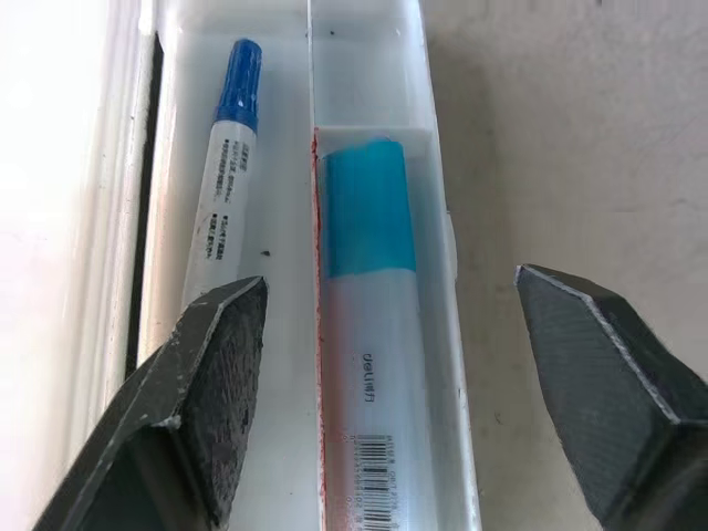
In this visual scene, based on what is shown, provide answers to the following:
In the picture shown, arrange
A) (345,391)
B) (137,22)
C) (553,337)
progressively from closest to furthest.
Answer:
1. (553,337)
2. (345,391)
3. (137,22)

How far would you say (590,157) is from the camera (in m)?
0.152

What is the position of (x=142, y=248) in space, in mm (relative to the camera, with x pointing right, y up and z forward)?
(-59, 5, 120)

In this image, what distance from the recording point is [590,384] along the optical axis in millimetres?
73

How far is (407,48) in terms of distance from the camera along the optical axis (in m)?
0.158

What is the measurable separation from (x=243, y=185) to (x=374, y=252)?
1.80 inches

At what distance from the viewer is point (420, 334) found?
11.2 centimetres

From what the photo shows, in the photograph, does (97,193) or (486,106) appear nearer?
(97,193)

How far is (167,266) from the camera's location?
12.1 centimetres

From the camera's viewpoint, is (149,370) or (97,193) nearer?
(149,370)

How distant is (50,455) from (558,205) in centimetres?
16.2

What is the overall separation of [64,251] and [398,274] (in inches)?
3.56

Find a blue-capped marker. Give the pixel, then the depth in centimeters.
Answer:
(227, 166), 12.8 centimeters

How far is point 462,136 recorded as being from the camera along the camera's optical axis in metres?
0.150

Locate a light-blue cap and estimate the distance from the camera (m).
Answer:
[366,266], 0.112 m

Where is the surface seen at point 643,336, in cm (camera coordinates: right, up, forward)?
(4.5, -1.1, 6.7)

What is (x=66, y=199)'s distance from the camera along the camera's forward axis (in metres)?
0.120

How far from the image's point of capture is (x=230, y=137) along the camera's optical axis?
0.423 ft

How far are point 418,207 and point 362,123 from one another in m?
0.037
